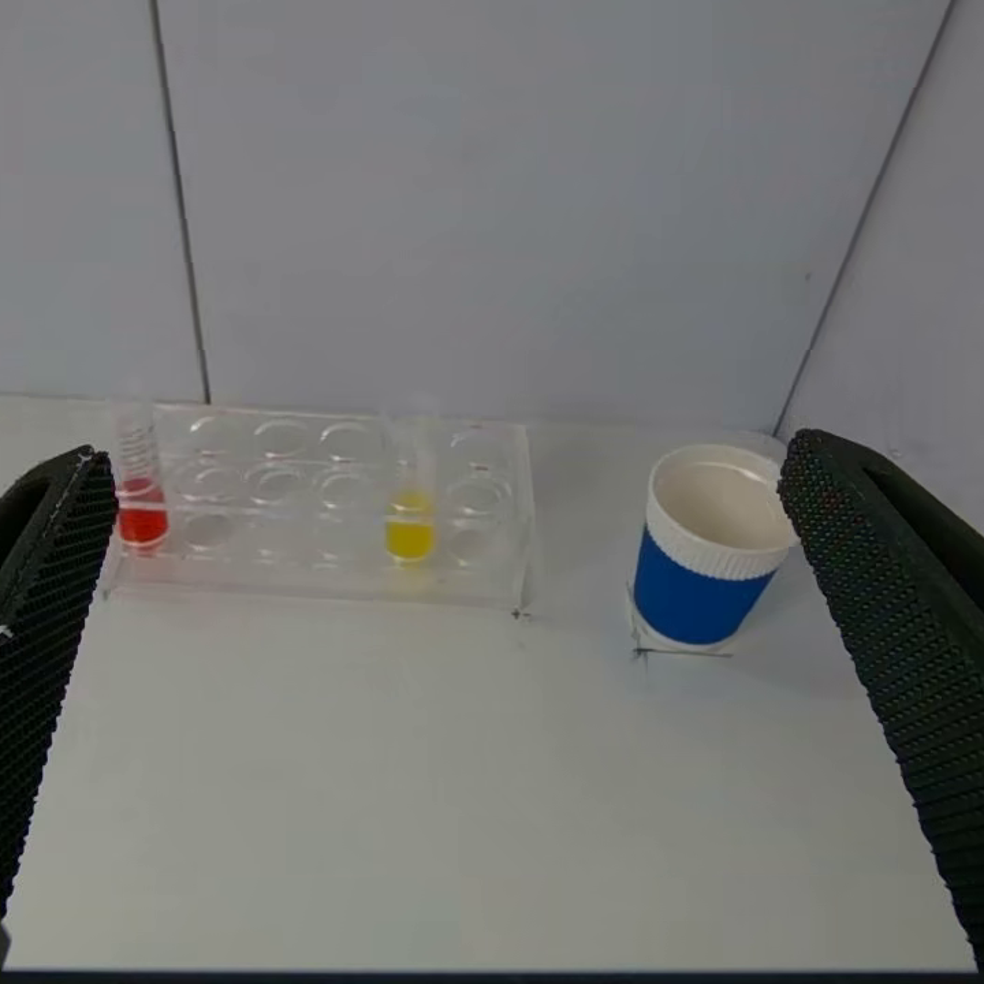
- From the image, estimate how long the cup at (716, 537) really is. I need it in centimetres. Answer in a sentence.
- The longest measurement of the cup at (716, 537) is around 10.7 cm.
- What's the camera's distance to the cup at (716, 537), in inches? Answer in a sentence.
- Seen from the camera, the cup at (716, 537) lies at a depth of 17.7 in.
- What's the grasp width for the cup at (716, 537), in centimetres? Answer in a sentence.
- Width-wise, the cup at (716, 537) comes in at 6.6 cm.
